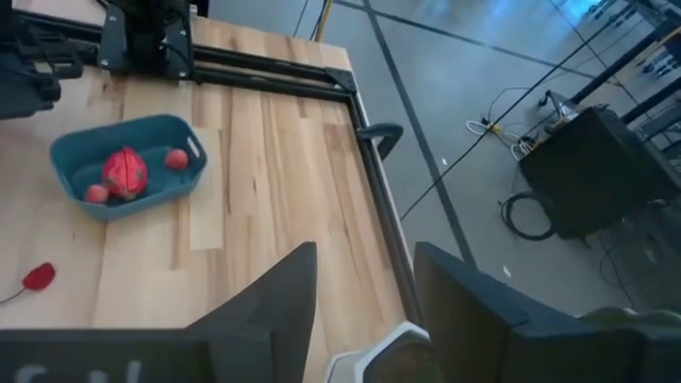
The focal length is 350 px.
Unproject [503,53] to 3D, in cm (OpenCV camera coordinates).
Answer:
(159.2, -134.8, 329.1)

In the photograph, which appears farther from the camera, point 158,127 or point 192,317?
point 158,127

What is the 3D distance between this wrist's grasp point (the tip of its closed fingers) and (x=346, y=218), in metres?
0.45

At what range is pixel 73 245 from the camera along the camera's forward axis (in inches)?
15.46

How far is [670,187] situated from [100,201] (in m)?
2.38

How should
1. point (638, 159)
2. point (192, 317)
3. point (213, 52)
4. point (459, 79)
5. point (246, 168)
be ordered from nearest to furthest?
point (192, 317), point (246, 168), point (213, 52), point (638, 159), point (459, 79)

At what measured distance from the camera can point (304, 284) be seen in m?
0.08

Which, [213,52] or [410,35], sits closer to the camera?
[213,52]

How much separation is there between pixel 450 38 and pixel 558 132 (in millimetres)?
1396

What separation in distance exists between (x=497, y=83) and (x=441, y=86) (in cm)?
70.9

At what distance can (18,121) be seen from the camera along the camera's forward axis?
44.1 centimetres

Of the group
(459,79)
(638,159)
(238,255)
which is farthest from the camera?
(459,79)

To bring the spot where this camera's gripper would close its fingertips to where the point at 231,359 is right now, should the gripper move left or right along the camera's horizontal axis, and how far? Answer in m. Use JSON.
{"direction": "left", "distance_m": 0.023}

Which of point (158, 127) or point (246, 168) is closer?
point (158, 127)

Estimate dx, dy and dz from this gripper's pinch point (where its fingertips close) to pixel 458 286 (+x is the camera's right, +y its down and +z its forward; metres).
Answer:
(0.016, 0.002, -0.032)

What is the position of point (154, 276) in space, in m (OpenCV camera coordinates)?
(-0.217, 0.097, 0.408)

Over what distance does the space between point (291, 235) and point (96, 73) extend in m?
0.39

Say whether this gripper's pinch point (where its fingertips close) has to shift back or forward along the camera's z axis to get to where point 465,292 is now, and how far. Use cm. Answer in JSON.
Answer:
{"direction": "back", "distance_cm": 3.6}

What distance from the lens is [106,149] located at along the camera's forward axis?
1.447 ft

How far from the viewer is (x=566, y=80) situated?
132.94 inches

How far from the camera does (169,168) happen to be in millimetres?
481

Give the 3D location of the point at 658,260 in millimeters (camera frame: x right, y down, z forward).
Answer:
(2258, 463, 2414)

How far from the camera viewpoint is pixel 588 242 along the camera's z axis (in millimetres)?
2217

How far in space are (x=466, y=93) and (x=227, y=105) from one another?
2.44 metres

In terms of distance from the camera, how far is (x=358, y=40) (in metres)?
2.45

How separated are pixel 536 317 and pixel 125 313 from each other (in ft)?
1.41

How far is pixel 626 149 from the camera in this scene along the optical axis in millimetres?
1826
